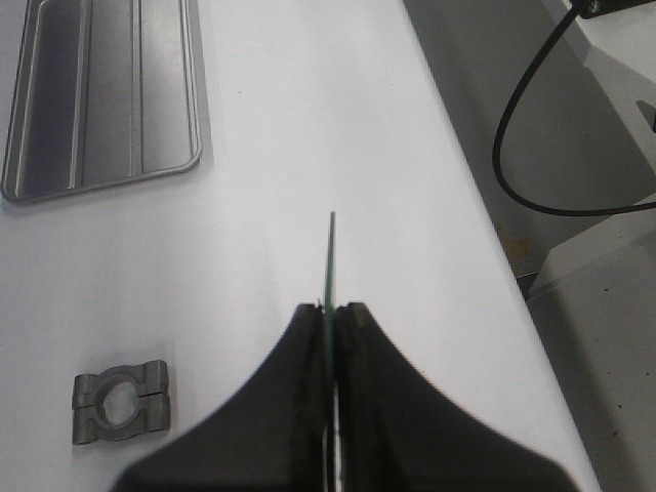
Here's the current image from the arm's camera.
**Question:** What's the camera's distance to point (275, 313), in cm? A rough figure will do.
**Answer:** 31 centimetres

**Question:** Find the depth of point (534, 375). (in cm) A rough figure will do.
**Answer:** 28 centimetres

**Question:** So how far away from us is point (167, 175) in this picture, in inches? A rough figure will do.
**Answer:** 14 inches

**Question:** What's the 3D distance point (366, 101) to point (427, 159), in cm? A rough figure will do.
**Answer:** 7 centimetres

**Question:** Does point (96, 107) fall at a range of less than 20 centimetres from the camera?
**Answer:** Nope

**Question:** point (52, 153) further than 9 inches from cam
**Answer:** Yep

